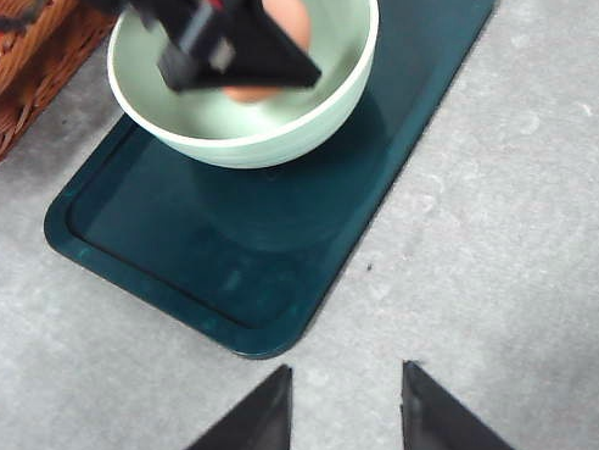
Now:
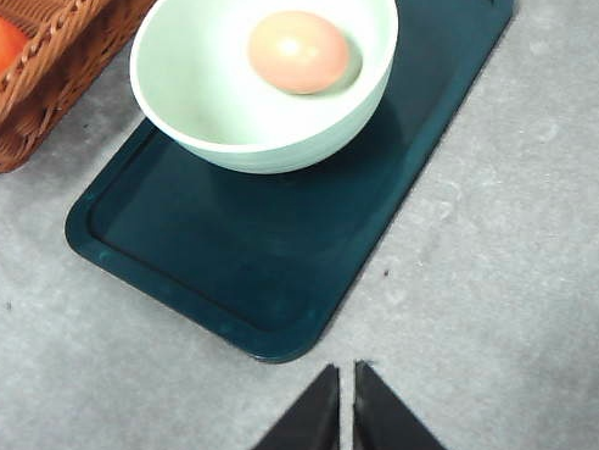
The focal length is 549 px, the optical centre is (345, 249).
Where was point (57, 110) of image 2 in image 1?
[35, 106]
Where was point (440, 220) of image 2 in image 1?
[422, 213]
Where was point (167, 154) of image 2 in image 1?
[147, 150]
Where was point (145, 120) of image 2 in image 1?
[124, 116]
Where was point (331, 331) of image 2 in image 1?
[315, 326]
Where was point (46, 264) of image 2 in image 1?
[25, 262]
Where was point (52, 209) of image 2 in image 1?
[31, 207]
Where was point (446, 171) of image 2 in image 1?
[428, 165]
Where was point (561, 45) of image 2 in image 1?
[542, 38]
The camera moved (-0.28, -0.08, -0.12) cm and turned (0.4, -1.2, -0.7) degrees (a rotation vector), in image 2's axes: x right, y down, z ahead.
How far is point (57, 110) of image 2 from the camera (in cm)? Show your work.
Match in image 1: (35, 106)
Lens distortion: small
With the camera's turn undone = (35, 106) rotated by (-0.4, 1.2, 0.7) degrees = (52, 108)
Parallax in x = 52 - 57 = -5 px, too small to triangulate
Estimated depth ~ 34.3 cm
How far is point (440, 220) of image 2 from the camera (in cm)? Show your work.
Match in image 1: (422, 213)
Lens distortion: small
With the camera's turn undone = (422, 213) rotated by (-0.4, 1.2, 0.7) degrees = (434, 218)
Parallax in x = 434 - 440 = -6 px, too small to triangulate
Estimated depth ~ 28.5 cm
